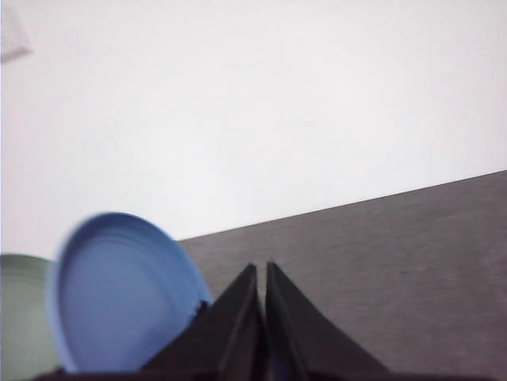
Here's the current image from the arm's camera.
(1) Give the distance from the end effector fingertips to the green plate at pixel <28, 355>.
Solution: ~14.2 in
(2) Give the distance from the end effector fingertips to the blue plate at pixel <125, 291>.
Solution: ~9.9 in
